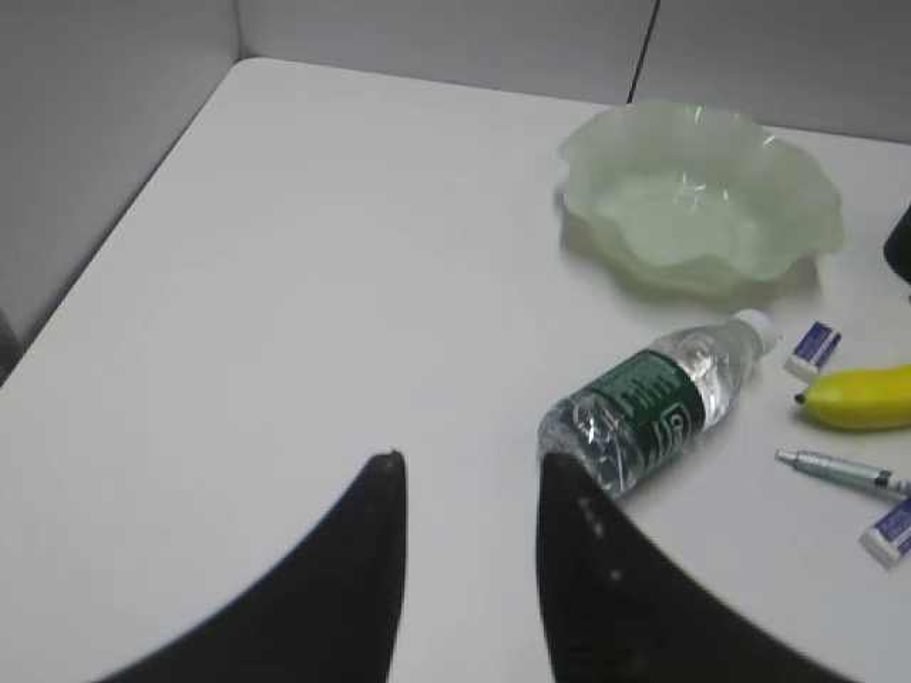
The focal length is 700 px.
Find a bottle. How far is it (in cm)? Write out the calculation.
Pixel: (654, 404)
Opposite edges: (633, 355), (690, 443)
Size in the image = sqrt((690 - 633)**2 + (443 - 355)**2) = 105 px
Real size ~ 5.8 cm
Distance from the camera = focal length * real size / size in the image = 700 * 5.8 / 105 = 38.7 cm
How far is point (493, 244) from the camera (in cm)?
56.2
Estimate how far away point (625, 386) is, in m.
0.385
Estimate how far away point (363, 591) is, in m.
0.080
